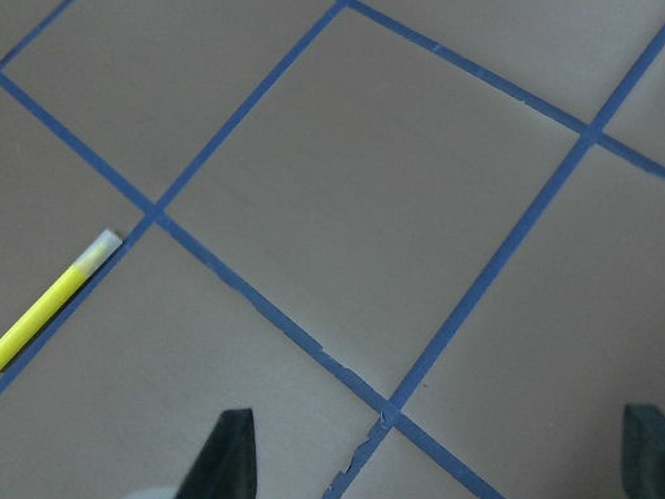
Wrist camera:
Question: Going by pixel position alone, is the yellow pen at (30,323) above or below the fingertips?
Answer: The yellow pen at (30,323) appears above the fingertips in the image.

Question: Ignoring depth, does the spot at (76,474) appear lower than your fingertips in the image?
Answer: Yes.

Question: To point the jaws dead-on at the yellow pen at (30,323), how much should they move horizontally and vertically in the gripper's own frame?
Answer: Shift 28.2 cm to the left and 6.3 cm down.

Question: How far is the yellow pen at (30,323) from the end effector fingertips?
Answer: The gap is 40.4 cm.

